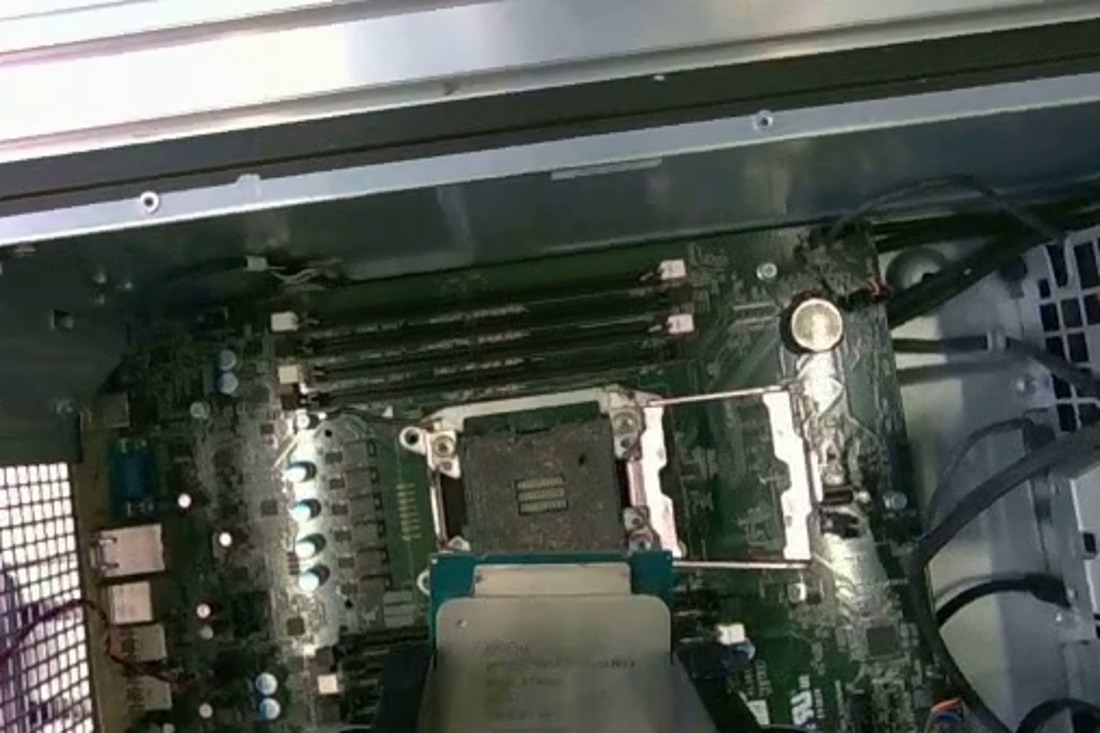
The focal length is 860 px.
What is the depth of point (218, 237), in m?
0.260
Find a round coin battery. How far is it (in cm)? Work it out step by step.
Location: (812, 322)
Opposite edges: (784, 324), (845, 324)
Size in pixels = 845 - 784 = 61 px
Actual size: about 2.3 cm
Distance = focal length * actual size / size in pixels = 860 * 2.3 / 61 = 32.4 cm
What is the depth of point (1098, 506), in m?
0.247
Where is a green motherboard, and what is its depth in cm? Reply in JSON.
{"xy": [181, 476], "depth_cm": 33.5}
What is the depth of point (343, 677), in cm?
31.4
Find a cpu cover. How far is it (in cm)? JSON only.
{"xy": [747, 476], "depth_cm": 33.1}
